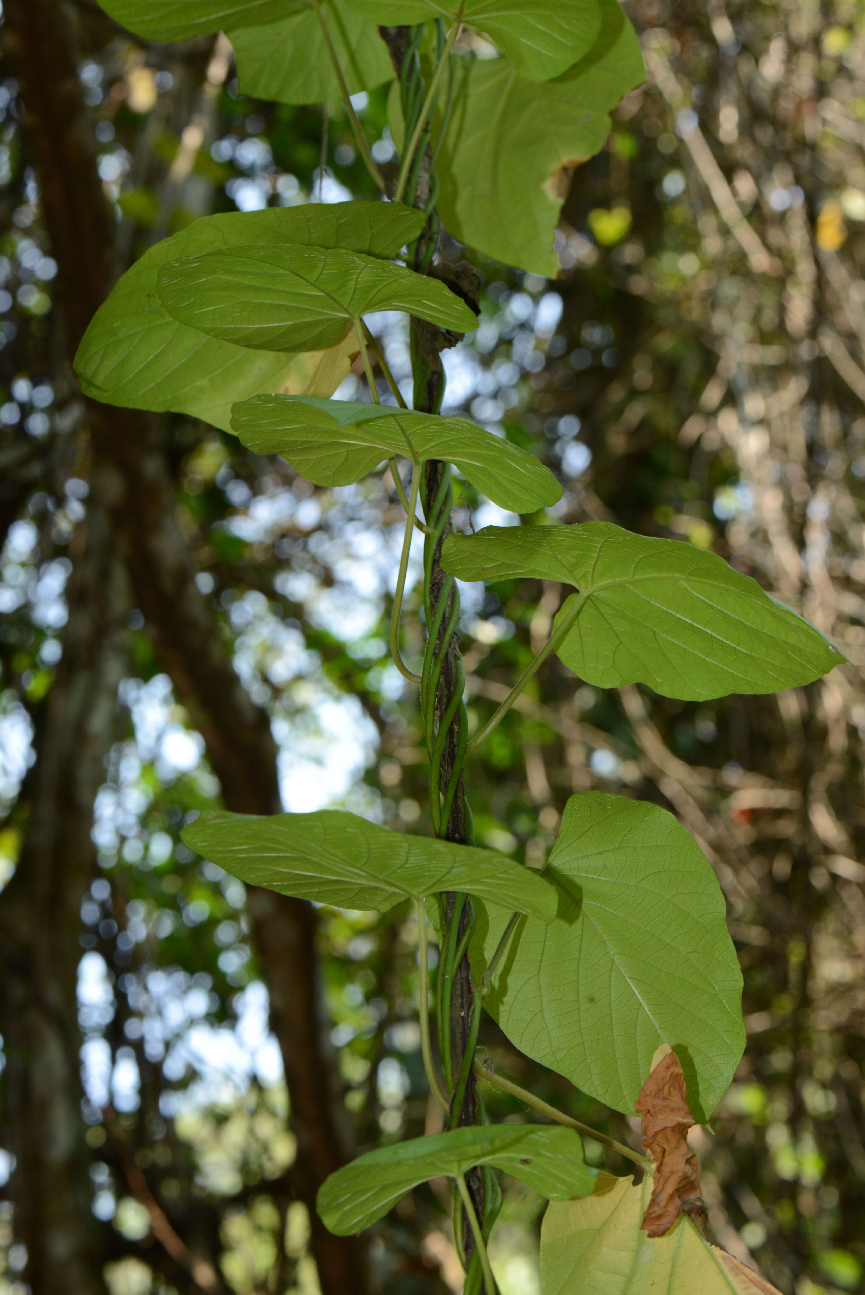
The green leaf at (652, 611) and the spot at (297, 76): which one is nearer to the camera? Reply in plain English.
It's the green leaf at (652, 611).
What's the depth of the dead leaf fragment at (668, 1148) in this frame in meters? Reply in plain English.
I'd say 0.462m.
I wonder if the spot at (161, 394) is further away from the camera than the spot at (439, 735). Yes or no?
Yes
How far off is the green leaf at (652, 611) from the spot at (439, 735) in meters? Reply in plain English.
Roughly 0.102m in a straight line.
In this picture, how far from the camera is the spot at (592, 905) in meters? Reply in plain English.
Approximately 0.512m.
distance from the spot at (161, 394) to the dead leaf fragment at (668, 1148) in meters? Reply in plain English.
Roughly 0.341m.
